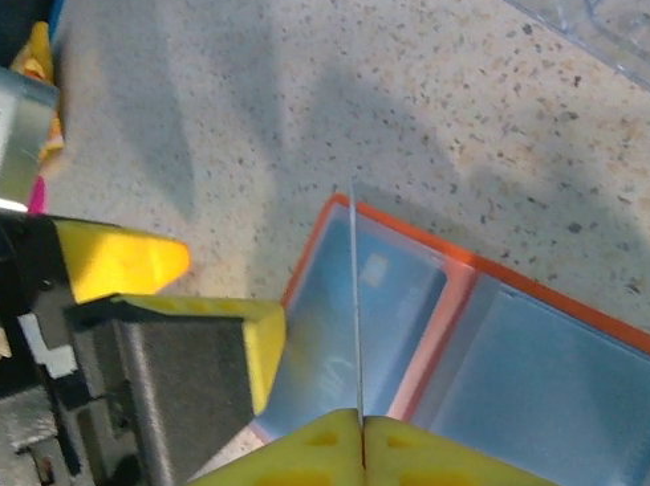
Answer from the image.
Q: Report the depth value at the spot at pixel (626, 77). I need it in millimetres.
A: 151
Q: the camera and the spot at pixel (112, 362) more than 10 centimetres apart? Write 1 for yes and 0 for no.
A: 1
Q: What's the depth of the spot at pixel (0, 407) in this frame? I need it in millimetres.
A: 145
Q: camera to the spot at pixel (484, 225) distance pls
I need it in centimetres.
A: 17.4
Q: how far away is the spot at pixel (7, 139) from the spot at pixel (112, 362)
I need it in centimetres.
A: 7.5
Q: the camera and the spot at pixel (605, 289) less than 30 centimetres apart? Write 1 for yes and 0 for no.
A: 1
